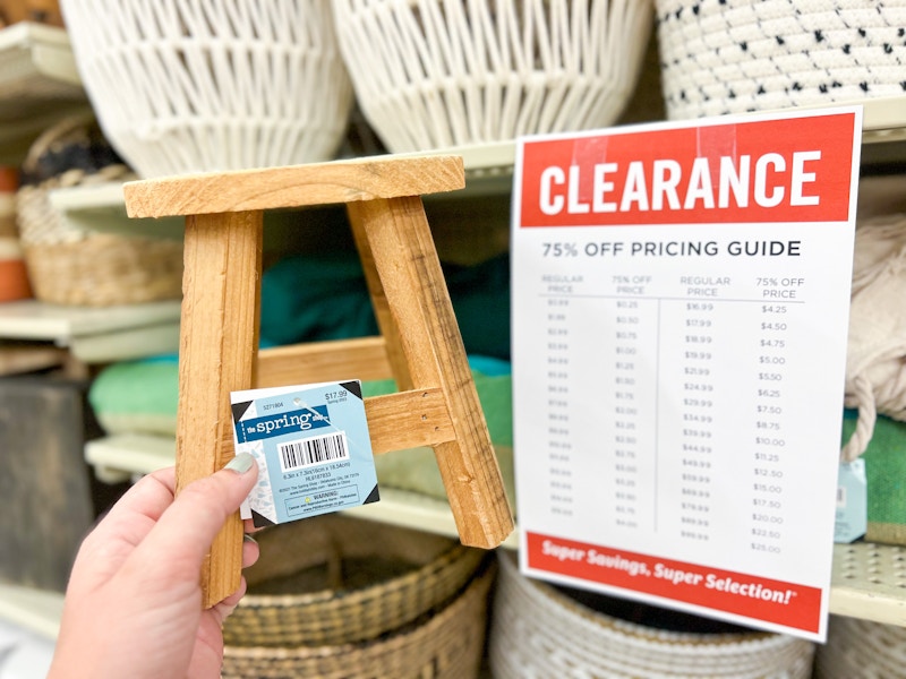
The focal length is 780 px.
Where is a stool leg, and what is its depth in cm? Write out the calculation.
Position in the image: (218, 364)
Endpoints: (207, 606), (221, 215)
Size in the image = √((221 - 207)² + (606 - 215)²) = 391 px
True size ≈ 16.5 cm
Distance from the camera = focal length × true size / size in the image = 780 × 16.5 / 391 = 32.9 cm
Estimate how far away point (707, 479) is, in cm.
39.7
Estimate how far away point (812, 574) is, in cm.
38.3
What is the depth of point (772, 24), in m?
0.36
